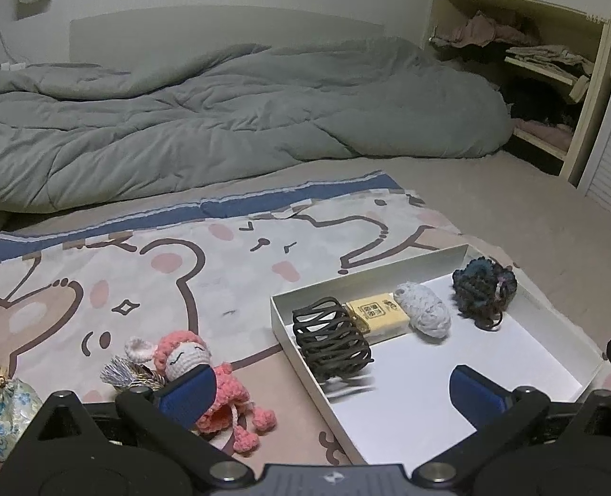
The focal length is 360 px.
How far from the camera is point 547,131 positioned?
40.62 inches

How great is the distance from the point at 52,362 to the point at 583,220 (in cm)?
117.0

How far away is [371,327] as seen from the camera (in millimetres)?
377

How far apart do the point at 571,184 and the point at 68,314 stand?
1.348 m

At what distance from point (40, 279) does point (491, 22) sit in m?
1.677

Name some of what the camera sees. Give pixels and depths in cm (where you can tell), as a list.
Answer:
- tassel (128, 372): 28.7 cm
- dark scrunchie (484, 287): 40.5 cm
- cartoon-print sheet (220, 271): 47.3 cm
- yellow packet (378, 313): 39.3 cm
- pink crochet doll (233, 390): 28.1 cm
- floral pouch (3, 412)

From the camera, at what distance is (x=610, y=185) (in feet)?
2.695

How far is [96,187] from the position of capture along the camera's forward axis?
24.01 inches

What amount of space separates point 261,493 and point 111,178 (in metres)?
0.709

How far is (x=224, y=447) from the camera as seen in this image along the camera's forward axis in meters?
0.272

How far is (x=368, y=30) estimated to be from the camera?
4.042ft

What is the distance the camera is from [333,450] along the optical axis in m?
0.280

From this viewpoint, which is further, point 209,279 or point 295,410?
point 209,279

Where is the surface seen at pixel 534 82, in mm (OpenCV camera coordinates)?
(937, -736, 1153)

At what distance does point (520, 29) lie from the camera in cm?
114.4

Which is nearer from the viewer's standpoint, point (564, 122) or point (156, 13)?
point (156, 13)

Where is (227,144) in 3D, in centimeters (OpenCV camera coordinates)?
(-17.1, -22.6, 73.7)

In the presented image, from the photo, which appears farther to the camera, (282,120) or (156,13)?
(156,13)
